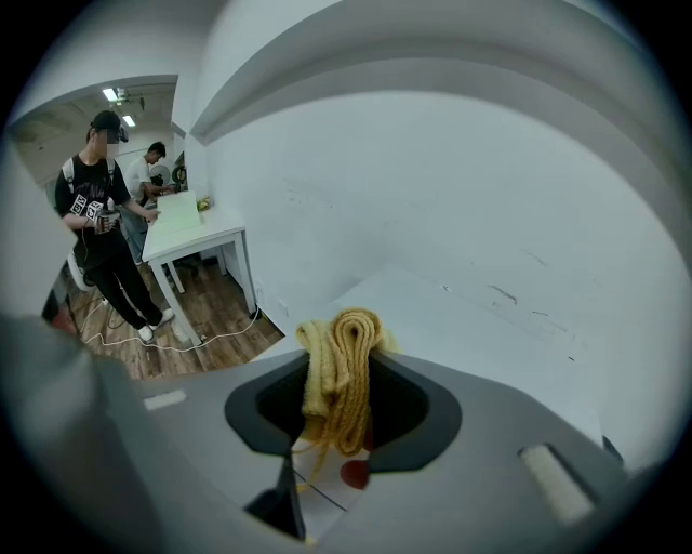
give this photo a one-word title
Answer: gripping
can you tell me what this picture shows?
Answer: a fisheye view of a gripper holding a folded yellow cloth near a white wall, with two people by a white table in the background.
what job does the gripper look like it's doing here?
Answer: holding a folded yellow cloth
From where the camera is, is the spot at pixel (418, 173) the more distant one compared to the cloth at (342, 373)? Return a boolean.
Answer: true
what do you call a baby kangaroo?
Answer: a joey
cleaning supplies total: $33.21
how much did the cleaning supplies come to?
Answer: $33.21
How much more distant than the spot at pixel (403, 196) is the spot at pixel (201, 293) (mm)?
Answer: 1053 millimetres
